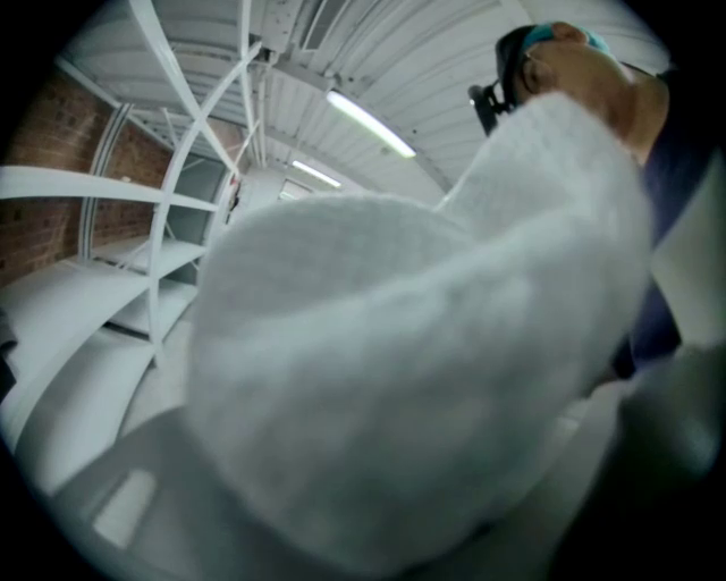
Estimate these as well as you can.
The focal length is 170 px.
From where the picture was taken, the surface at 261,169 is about 3.84 m away.
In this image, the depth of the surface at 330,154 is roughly 3.02 m.
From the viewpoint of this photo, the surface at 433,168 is 2.30 m away.
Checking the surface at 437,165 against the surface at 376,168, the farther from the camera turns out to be the surface at 376,168.
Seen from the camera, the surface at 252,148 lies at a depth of 2.65 m.
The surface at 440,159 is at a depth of 2.05 m.
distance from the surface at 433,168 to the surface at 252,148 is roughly 3.72 m
